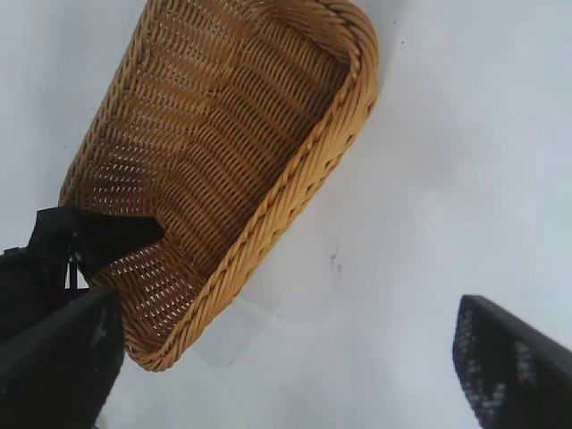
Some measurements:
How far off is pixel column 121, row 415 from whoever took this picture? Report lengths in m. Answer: 0.476 m.
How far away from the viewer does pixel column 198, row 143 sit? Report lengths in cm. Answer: 39.0 cm.
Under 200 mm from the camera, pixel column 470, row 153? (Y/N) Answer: N.
